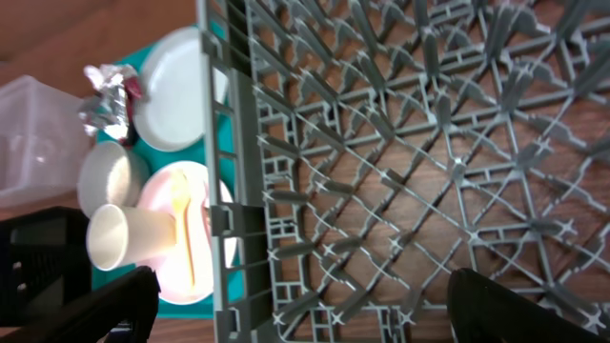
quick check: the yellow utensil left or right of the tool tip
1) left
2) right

1

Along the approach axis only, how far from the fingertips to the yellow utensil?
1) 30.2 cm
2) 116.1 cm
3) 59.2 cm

1

